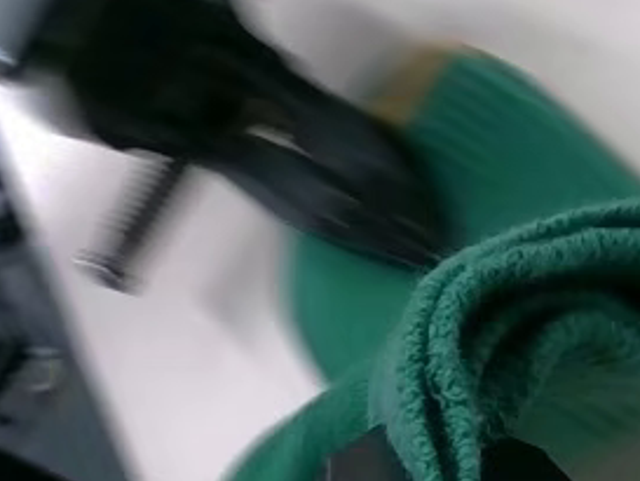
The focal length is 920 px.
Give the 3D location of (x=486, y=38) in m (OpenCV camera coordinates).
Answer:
(0.054, -0.065, 0.304)

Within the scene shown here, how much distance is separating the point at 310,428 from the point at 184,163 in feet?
0.49

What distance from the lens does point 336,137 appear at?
0.23 meters

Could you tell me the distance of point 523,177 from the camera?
0.742 ft

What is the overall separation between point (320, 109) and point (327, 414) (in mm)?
135

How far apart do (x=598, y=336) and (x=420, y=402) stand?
0.02 m

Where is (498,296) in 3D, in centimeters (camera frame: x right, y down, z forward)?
(1.7, 0.5, 8.7)

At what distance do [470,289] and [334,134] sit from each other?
0.496 ft

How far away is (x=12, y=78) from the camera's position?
220mm

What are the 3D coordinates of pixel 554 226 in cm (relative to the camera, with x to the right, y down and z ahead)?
(2.3, -0.1, 9.1)

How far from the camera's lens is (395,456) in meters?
0.08

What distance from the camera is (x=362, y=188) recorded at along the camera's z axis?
0.744 feet

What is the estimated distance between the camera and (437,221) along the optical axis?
230 mm

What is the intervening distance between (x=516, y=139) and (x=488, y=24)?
87 millimetres

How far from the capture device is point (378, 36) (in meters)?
0.34

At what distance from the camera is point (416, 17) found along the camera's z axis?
1.080 feet

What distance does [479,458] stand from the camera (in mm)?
76
